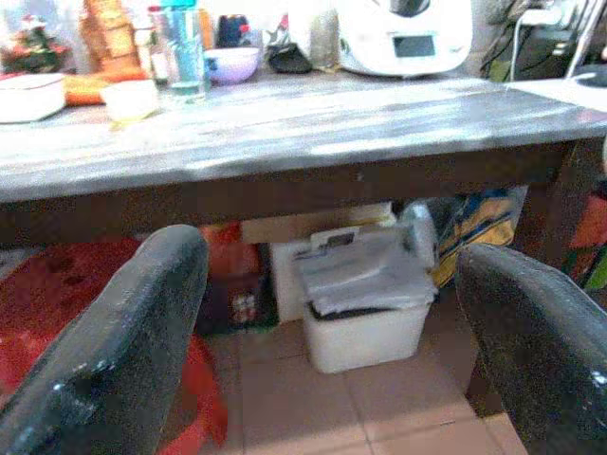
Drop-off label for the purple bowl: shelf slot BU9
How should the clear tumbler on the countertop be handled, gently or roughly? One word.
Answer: Gently
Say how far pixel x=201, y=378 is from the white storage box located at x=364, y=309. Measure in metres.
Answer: around 0.389 m
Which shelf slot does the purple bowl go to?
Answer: The purple bowl goes to shelf slot BU9.
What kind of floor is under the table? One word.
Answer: Tiled
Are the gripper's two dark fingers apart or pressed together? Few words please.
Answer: Apart, not touching
